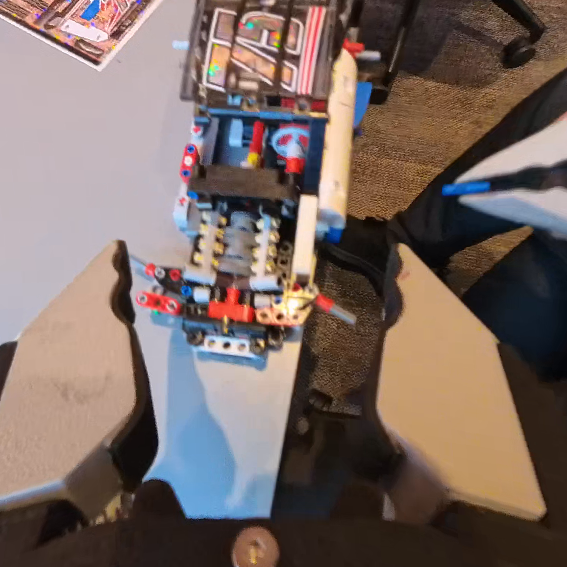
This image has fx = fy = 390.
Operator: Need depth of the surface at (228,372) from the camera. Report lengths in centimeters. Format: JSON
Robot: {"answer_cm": 22.0}
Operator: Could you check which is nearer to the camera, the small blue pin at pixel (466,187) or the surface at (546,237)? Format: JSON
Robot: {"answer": "small blue pin at pixel (466,187)"}
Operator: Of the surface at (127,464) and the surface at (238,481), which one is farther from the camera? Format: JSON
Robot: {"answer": "surface at (238,481)"}
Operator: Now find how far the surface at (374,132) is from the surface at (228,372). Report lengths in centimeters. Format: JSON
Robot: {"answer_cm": 96.4}
